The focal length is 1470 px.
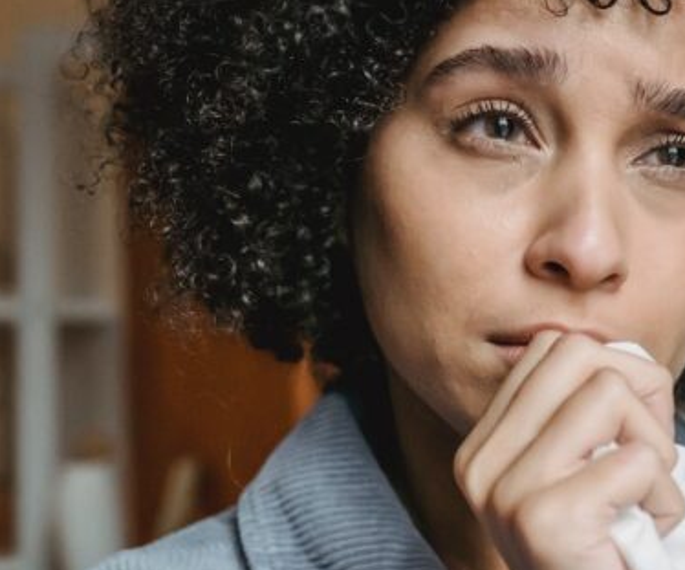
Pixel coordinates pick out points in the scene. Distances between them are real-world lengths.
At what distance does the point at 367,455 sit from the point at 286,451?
52mm

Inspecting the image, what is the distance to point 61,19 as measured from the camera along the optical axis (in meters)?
2.65

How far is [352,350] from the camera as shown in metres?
1.00

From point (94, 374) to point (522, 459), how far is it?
6.76 ft

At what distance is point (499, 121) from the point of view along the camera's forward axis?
31.6 inches

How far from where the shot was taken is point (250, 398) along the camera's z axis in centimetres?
188

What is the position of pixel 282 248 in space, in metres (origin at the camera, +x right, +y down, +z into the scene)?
(-0.04, -0.02, 0.95)

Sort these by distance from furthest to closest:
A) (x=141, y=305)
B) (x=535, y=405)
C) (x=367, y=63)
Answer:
(x=141, y=305) > (x=367, y=63) > (x=535, y=405)

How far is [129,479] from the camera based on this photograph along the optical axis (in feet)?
8.28

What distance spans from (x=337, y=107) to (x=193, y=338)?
0.70 ft

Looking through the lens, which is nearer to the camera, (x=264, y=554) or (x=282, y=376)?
(x=264, y=554)

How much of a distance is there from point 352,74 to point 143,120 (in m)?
0.19

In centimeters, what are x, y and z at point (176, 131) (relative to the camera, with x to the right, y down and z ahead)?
(-11, -10, 96)

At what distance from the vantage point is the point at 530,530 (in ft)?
2.19

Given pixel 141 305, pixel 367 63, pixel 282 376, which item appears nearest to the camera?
pixel 367 63

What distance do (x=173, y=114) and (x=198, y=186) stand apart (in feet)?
0.17

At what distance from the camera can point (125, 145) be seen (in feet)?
3.41

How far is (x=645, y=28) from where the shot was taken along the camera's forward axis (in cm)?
80

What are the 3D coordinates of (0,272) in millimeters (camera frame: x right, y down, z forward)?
(-692, -26, 2993)

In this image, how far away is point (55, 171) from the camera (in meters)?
2.60

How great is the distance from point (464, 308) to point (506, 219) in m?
0.05

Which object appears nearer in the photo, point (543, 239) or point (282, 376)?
point (543, 239)
